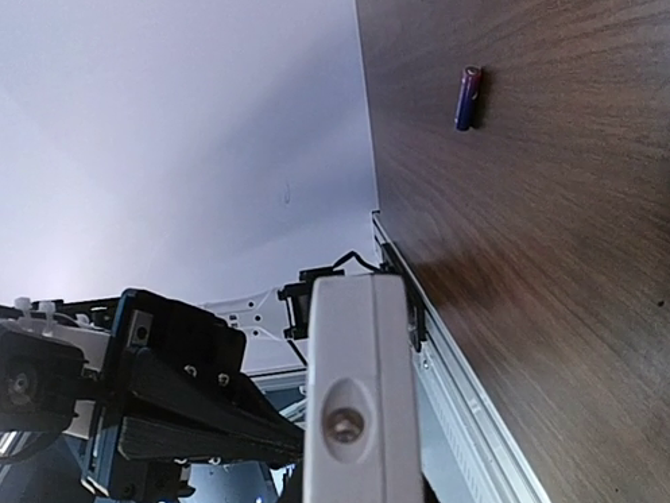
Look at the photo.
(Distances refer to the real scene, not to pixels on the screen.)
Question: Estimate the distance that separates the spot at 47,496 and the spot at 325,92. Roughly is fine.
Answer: 359 cm.

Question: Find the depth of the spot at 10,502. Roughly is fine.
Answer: 229 cm.

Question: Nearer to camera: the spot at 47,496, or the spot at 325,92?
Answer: The spot at 325,92.

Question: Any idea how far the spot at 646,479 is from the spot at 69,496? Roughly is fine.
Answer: 397 cm.

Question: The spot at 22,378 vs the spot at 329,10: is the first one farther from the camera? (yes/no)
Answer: No.

